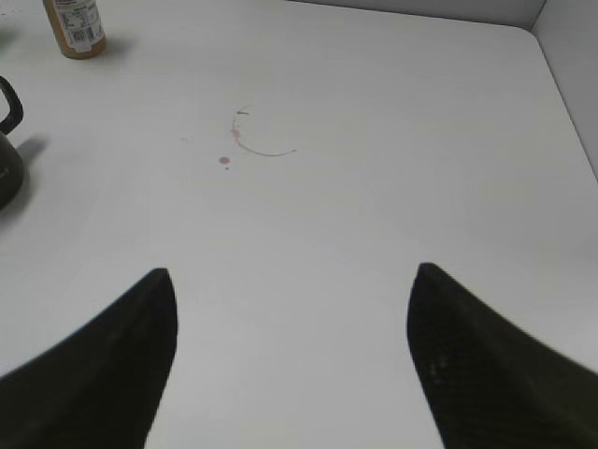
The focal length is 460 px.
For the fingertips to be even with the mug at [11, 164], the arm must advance 266 mm.
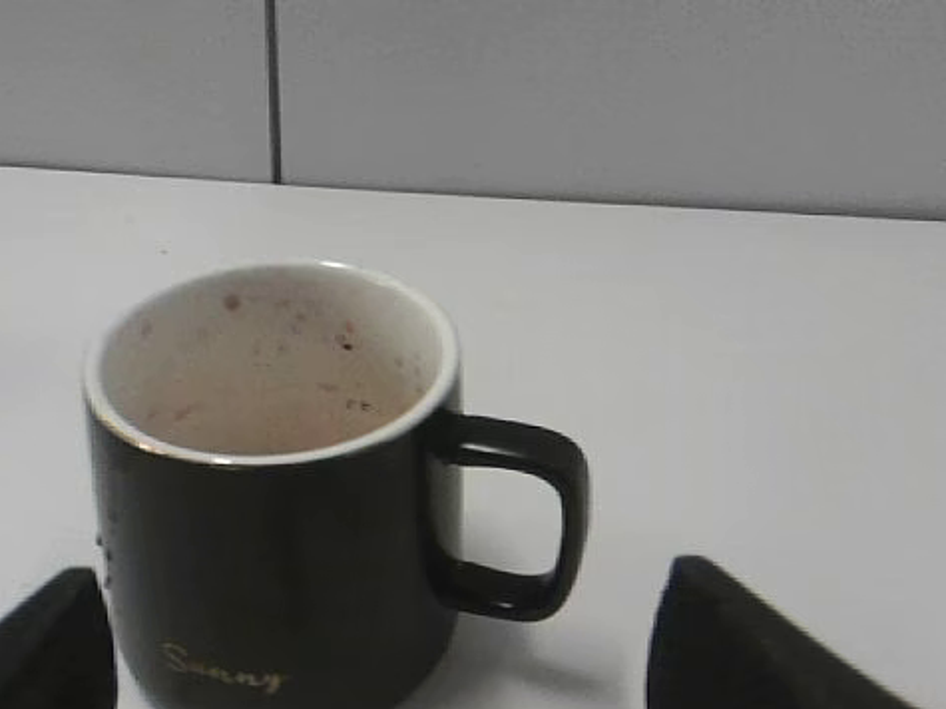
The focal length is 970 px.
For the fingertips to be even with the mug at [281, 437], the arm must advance 145 mm.
